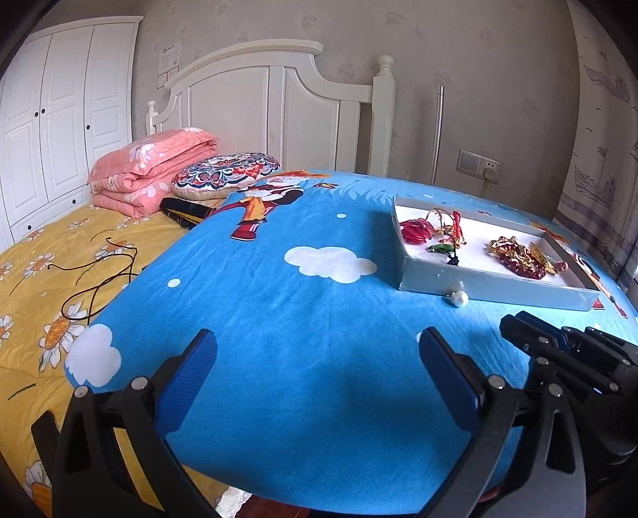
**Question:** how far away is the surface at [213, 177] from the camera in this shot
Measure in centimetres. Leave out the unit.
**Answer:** 63.3

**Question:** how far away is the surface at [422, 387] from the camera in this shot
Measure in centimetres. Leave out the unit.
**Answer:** 12.5

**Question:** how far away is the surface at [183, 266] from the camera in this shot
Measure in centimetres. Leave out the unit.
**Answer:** 22.4

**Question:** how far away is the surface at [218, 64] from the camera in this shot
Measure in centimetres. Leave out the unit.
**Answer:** 83.1

